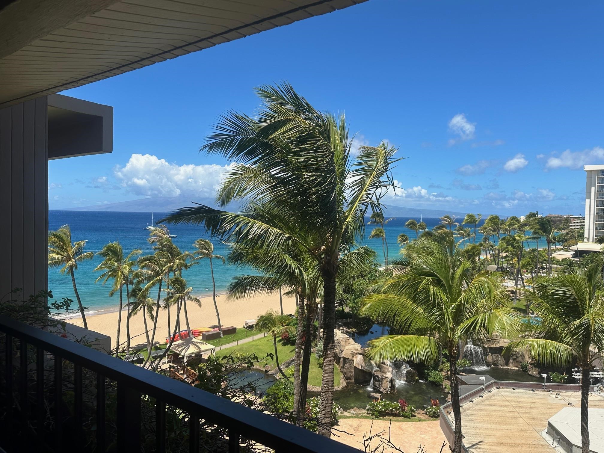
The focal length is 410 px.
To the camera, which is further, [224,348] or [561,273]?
[224,348]

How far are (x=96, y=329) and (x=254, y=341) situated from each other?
13.4 meters

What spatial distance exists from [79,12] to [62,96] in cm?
351

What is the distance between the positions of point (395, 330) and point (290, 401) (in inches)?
572

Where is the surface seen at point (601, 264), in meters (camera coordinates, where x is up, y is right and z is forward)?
(-1.13, 9.04, 12.34)

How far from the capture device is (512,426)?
12.5m

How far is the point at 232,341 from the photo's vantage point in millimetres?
24359

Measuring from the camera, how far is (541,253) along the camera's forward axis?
5319cm

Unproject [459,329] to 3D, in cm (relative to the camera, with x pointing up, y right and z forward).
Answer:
(-213, 324, 843)

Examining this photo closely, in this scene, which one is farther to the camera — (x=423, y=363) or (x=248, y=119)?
(x=423, y=363)

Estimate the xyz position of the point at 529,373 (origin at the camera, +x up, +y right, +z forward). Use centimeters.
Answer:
(-698, 1079, 1942)

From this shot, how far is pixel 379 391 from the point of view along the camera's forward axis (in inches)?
643

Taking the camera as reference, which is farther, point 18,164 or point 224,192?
point 224,192

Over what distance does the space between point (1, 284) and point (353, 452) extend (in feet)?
13.8

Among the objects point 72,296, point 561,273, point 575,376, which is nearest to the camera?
point 561,273

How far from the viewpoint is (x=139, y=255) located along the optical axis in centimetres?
6081

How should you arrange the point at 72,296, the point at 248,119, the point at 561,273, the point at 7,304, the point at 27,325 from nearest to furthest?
the point at 27,325 → the point at 7,304 → the point at 248,119 → the point at 561,273 → the point at 72,296

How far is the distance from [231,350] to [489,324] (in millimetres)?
15658

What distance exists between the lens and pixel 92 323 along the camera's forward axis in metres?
30.8

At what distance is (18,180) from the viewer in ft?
12.9

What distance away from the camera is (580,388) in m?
14.8

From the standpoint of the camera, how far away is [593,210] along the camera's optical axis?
71188 millimetres

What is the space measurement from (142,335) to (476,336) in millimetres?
28119
